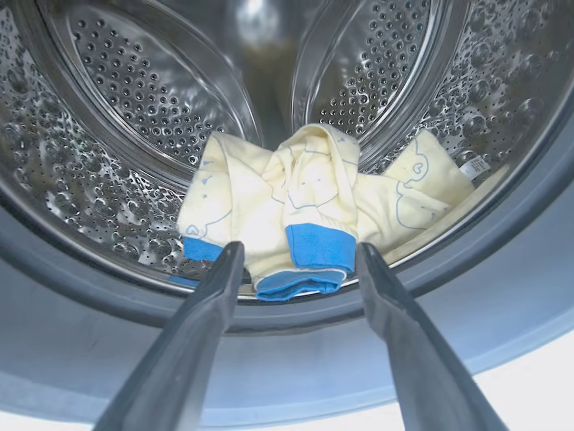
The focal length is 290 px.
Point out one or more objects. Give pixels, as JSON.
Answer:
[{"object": "perforated steel drum", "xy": [128, 101]}, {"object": "pale yellow soft clothes", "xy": [306, 192]}]

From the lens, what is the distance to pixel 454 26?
1.082 feet

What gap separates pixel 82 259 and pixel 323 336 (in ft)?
0.528

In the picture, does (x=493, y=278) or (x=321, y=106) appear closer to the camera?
(x=493, y=278)

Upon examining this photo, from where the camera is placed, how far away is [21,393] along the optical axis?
0.384 ft

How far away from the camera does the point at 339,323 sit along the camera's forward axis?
21.1 cm

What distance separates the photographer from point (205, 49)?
329 millimetres

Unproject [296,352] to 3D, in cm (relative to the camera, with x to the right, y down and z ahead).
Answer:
(0.7, 9.3, 20.0)

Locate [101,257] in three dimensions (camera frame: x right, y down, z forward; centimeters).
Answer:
(-11.7, 2.7, 19.0)

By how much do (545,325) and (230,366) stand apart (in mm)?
178

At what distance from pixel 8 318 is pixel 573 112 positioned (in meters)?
0.294

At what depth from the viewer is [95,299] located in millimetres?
170

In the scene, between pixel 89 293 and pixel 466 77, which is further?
pixel 466 77

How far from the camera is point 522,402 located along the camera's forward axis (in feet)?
0.666

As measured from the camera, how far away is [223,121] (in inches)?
15.67

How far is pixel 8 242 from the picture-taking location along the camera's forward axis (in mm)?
145

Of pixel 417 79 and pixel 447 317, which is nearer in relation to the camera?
pixel 447 317

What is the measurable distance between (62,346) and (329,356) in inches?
5.86
